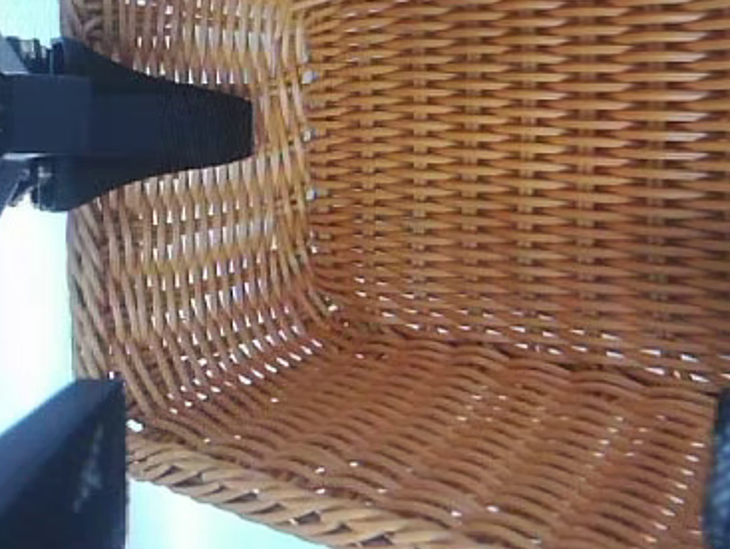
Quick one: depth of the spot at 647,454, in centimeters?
24.6
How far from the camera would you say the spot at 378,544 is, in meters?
0.234
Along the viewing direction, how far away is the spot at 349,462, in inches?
10.4
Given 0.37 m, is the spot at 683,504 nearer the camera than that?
Yes.
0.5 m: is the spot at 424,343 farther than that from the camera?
No.
